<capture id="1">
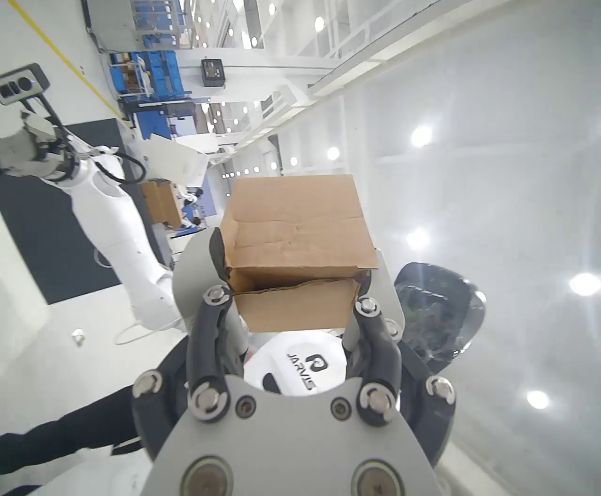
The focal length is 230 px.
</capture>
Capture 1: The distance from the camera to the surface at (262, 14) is 5.91 m.
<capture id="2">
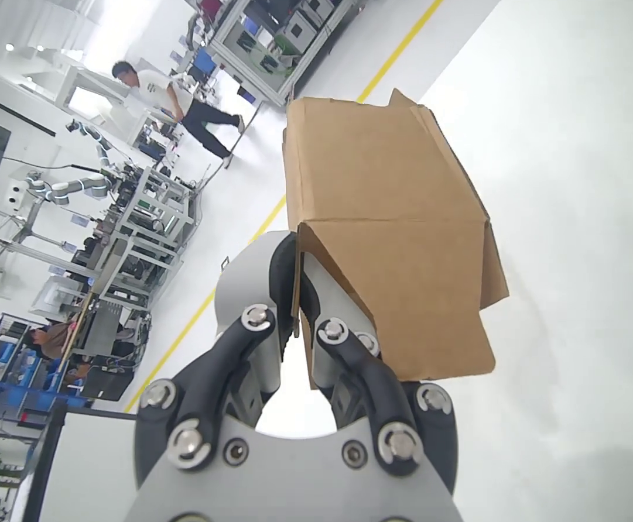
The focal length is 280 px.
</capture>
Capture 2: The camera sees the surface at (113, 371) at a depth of 2.92 m.
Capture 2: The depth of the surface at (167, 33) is 5.76 m.
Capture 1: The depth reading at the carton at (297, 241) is 0.11 m.
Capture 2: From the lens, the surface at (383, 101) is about 1.67 m away.
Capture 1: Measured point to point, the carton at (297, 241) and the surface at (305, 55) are 8.25 m apart.
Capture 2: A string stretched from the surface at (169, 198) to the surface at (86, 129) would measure 1.33 m.
